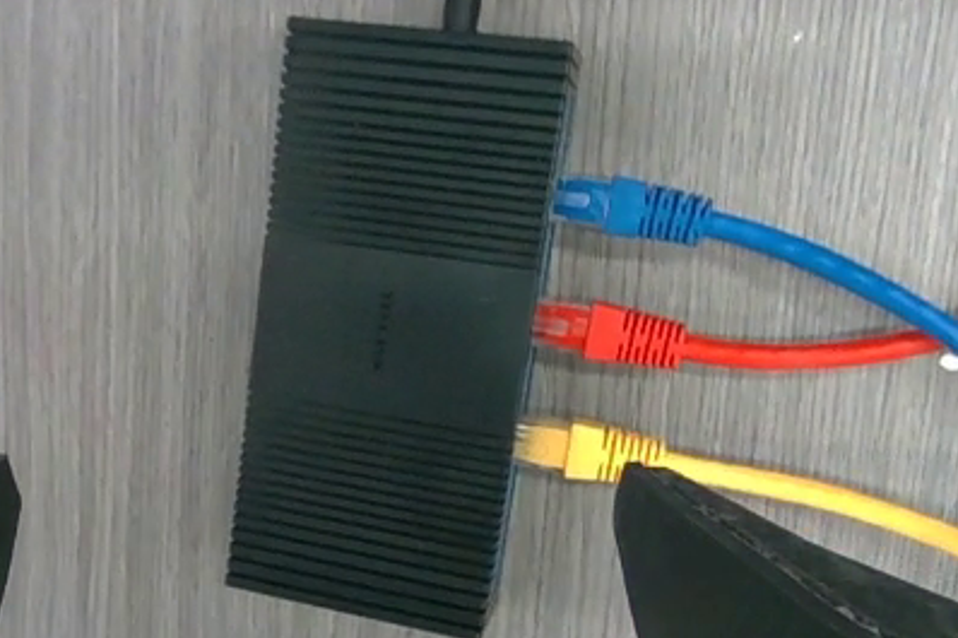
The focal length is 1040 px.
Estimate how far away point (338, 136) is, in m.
0.24
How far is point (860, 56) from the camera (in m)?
0.23
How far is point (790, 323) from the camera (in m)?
0.24
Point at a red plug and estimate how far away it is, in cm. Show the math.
Position in the image: (605, 331)
Edges: (535, 315), (684, 353)
Span in pixels = sqrt((684 - 535)^2 + (353 - 315)^2) = 154 px
True span: about 3.5 cm
Distance from the camera = focal length * true span / span in pixels = 1040 * 3.5 / 154 = 23.6 cm
